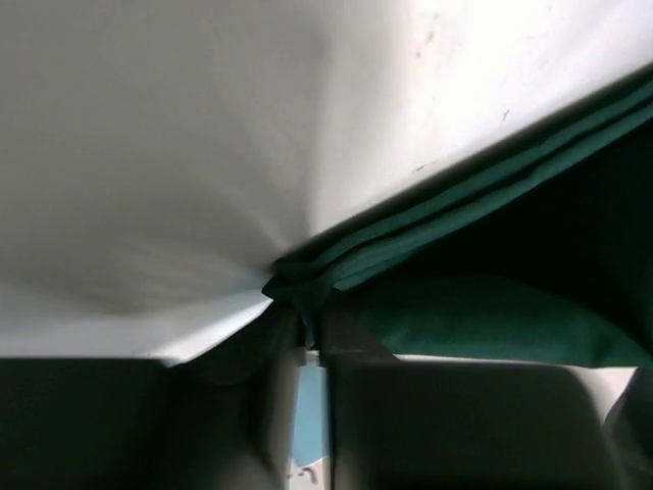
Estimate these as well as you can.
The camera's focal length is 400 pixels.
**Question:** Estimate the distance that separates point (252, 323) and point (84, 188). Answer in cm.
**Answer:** The distance of point (252, 323) from point (84, 188) is about 6.3 centimeters.

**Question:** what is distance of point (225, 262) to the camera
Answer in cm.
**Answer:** From where the picture was taken, point (225, 262) is about 9.3 centimeters away.

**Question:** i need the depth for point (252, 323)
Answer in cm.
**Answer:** From the viewpoint of this photo, point (252, 323) is 10.3 centimeters away.

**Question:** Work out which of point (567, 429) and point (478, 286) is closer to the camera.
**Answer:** Measured from the camera, the closer of point (567, 429) and point (478, 286) is point (567, 429).

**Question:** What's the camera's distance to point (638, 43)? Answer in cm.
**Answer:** Point (638, 43) appears at a camera distance of 11.3 centimeters.

